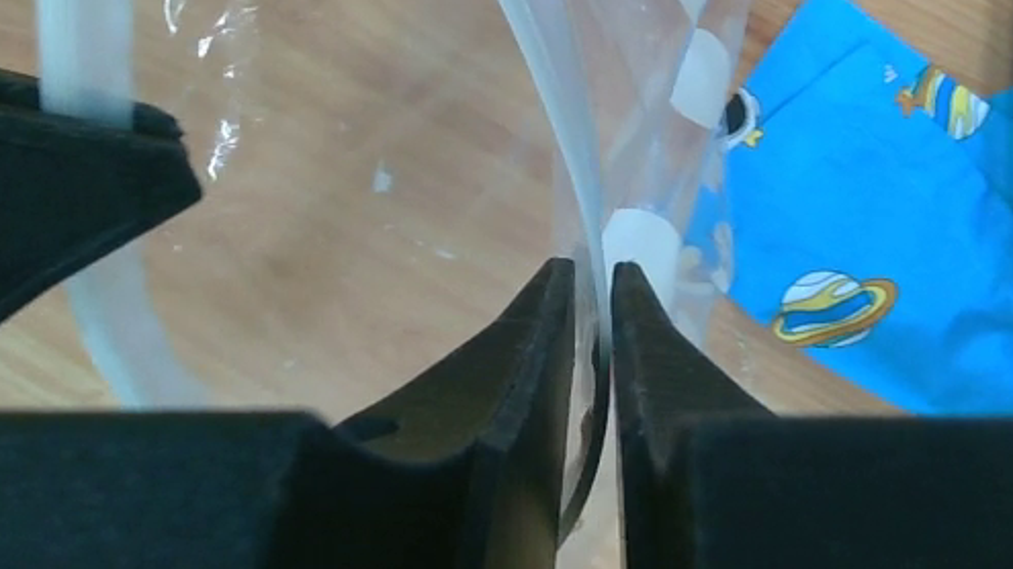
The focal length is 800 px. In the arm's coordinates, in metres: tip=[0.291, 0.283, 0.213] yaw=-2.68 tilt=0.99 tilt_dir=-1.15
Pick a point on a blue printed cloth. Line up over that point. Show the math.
Blue printed cloth: pixel (1011, 254)
Spot straight below the gripper: (578, 279)
Error right in the image ≈ 0.186 m
Error up in the image ≈ 0.011 m
Image right, in the arm's axes = (cos(yaw), sin(yaw)) = (cos(-2.68), sin(-2.68)) = (-0.895, -0.445)
Image up, in the arm's axes = (-sin(yaw), cos(yaw)) = (0.445, -0.895)
Move = error right × image right + error up × image up = 0.186 × (-0.895, -0.445) + 0.011 × (0.445, -0.895) = (-0.162, -0.093) m
New position = tip + move = (0.291, 0.283) + (-0.162, -0.093) = (0.129, 0.190) m
Distance to move = √((-0.162)² + (-0.093)²) = 0.187 m
Lined up to begin with (within 0.02 m)? 0.187 ≥ 0.02, so no
